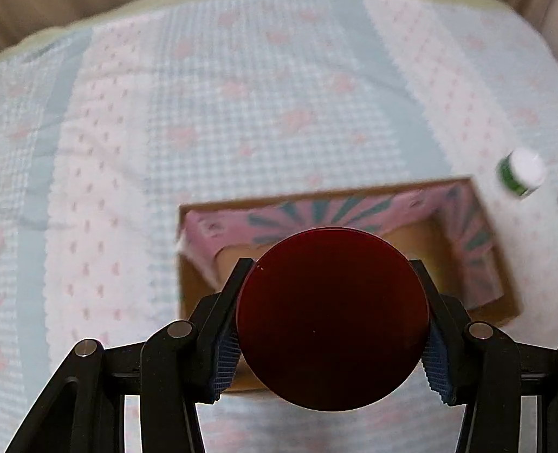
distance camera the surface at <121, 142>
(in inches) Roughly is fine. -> Maybe 17 in.
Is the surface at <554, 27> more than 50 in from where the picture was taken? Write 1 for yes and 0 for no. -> 0
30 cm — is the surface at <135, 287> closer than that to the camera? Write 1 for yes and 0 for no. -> 0
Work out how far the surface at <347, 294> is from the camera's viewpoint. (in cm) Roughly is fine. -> Roughly 9 cm.
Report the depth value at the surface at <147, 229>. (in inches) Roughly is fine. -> The surface at <147, 229> sits about 15 in away.
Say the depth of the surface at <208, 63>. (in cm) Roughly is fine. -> Roughly 50 cm from the viewpoint.
